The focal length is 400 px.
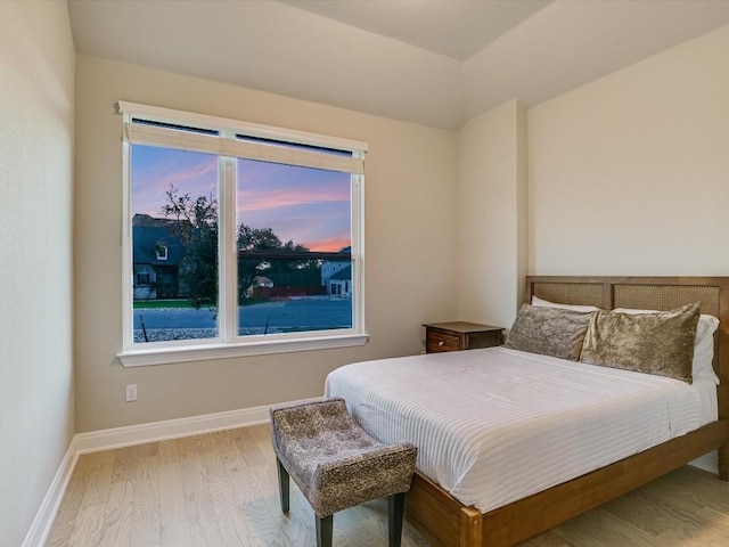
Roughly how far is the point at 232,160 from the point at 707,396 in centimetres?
346

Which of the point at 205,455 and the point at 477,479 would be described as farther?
the point at 205,455

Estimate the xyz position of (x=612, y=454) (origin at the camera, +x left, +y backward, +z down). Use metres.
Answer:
(-1.08, -1.74, 0.79)

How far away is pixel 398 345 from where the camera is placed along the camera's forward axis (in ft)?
12.5

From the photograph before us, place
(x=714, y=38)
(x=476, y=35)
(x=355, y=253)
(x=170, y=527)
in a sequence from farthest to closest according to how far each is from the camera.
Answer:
(x=355, y=253) → (x=476, y=35) → (x=714, y=38) → (x=170, y=527)

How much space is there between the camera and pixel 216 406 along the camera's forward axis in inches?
119

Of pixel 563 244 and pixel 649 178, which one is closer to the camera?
pixel 649 178

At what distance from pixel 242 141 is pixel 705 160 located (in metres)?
3.13

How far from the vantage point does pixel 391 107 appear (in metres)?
3.62

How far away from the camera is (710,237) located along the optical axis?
2.41 m

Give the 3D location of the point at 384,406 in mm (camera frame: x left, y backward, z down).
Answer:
(-94, -1876, 627)

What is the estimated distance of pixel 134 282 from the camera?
9.36 feet

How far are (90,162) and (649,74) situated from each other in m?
3.82

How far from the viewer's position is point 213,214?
3115mm

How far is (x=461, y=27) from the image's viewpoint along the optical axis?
2908 millimetres

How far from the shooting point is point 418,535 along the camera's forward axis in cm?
182

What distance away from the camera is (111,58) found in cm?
269

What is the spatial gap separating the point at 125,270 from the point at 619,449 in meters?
3.07

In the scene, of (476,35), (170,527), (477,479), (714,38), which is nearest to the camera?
(477,479)

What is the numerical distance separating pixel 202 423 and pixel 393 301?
1.90 m

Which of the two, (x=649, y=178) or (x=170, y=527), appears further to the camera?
(x=649, y=178)

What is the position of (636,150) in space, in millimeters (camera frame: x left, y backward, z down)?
(-1907, -2785, -859)

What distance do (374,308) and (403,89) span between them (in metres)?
1.96
